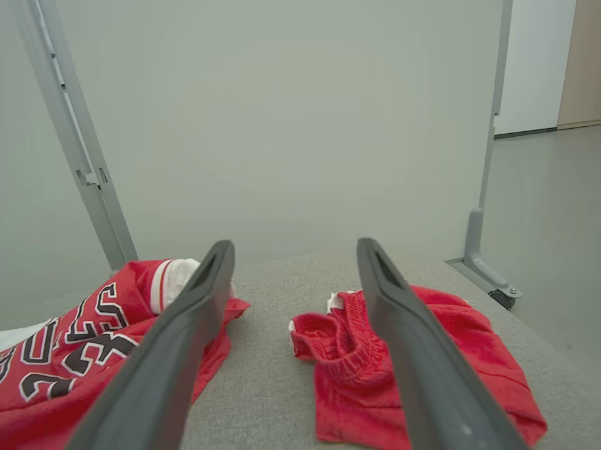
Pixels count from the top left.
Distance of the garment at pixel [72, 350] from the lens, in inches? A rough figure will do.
~10 in
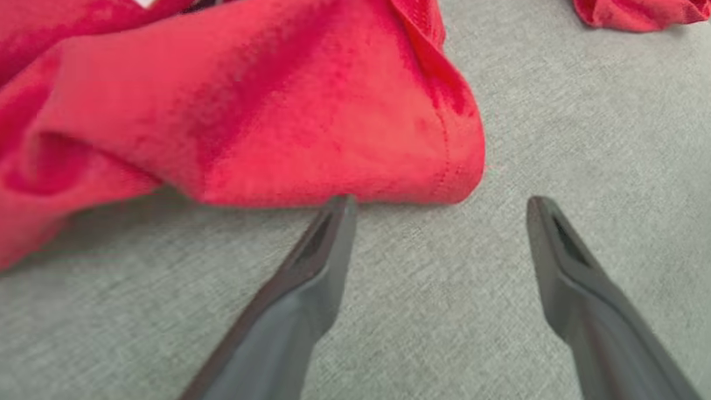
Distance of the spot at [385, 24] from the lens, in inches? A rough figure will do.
~7 in
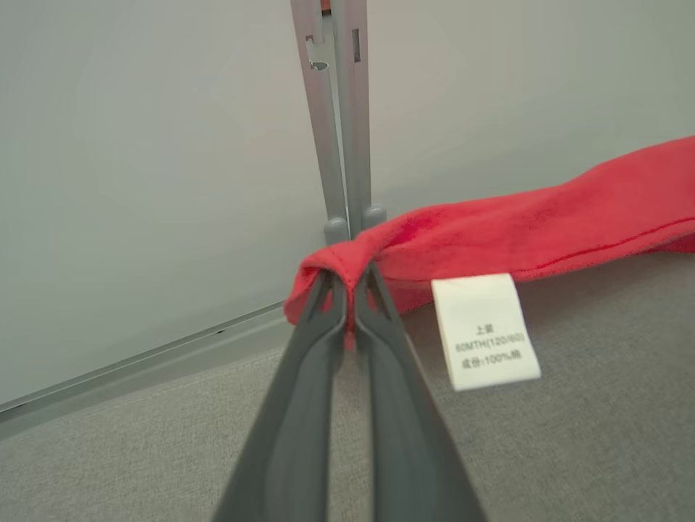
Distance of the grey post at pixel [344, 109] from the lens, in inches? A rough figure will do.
~17 in
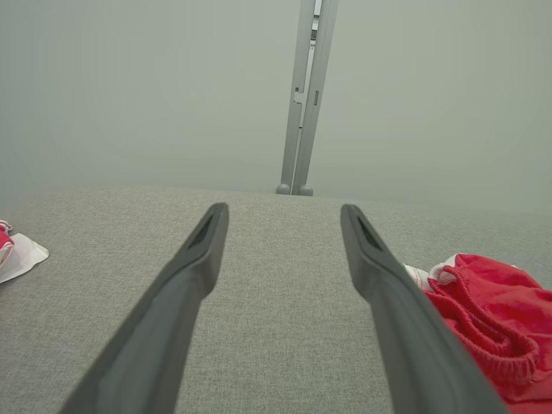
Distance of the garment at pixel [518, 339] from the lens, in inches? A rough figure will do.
~7 in
